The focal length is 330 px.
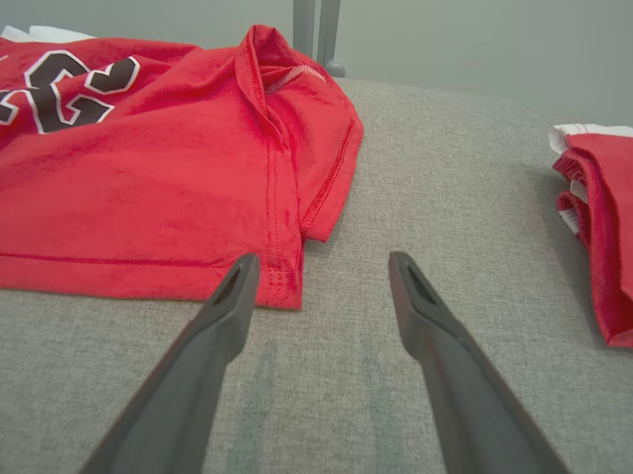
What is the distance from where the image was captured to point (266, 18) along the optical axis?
1.813 feet

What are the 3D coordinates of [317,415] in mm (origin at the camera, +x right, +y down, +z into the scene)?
(0, 78, 141)

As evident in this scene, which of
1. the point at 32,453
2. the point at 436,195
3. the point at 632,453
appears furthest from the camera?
the point at 436,195

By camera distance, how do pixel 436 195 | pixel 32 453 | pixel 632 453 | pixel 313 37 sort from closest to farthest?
1. pixel 32 453
2. pixel 632 453
3. pixel 436 195
4. pixel 313 37

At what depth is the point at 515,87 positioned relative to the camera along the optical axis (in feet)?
2.026

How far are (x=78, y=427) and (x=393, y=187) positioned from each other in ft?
0.699

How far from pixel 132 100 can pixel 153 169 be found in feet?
0.244

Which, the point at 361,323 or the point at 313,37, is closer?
the point at 361,323

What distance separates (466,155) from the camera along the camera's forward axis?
0.258 metres

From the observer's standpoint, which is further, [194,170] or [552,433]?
[194,170]

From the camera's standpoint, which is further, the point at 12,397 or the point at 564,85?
the point at 564,85

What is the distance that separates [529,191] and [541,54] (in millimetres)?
501

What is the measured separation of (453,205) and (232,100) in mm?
180

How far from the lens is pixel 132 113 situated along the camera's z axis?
0.223m

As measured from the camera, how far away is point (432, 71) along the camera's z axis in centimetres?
61.0

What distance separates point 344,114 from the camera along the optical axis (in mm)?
241

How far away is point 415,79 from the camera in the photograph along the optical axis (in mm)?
624

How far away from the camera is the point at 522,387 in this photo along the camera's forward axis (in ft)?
0.512

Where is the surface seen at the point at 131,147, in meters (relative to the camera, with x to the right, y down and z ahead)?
(-0.117, -0.056, 0.201)

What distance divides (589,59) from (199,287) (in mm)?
760

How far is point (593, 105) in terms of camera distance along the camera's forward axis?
0.629 m

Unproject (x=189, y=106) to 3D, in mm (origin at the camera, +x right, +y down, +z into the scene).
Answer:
(-92, -94, 232)

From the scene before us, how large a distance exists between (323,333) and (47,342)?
13.0 cm
